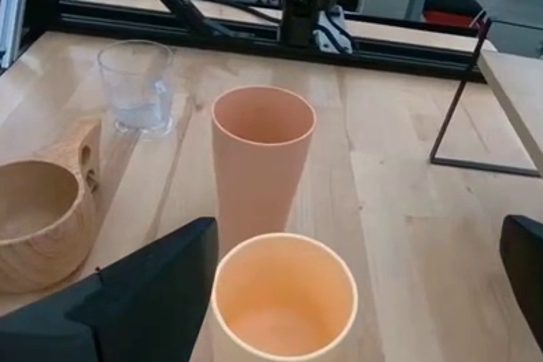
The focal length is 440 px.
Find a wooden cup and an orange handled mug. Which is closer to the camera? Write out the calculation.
Wooden cup: pixel (19, 213), depth ~ 35.4 cm
Orange handled mug: pixel (284, 287), depth ~ 31.2 cm
Comparison: 31.2 < 35.4
Answer: orange handled mug
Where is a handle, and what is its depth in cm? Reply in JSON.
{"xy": [74, 154], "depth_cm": 35.5}
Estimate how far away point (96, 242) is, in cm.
36.9
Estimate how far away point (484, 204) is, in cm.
48.5
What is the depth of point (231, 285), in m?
0.279
